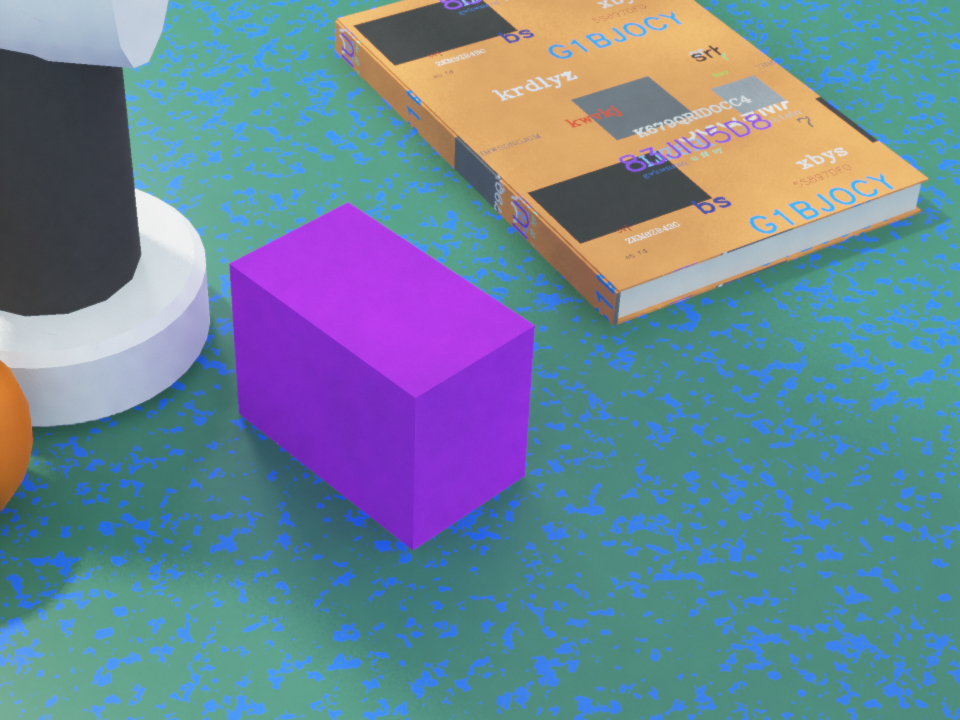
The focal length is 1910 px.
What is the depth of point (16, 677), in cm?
59.5
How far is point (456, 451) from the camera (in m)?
0.631
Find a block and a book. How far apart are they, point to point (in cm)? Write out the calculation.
Block: at (382, 371), depth ≈ 60.8 cm
Book: at (630, 139), depth ≈ 80.6 cm
Gap across the image ≈ 13.5 cm
Depth gap = 80.6 - 60.8 = 19.8 cm
Distance = √(gap across the image² + depth gap²) = √(13.5² + 19.8²) = 24.0 cm
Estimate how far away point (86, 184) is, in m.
0.649
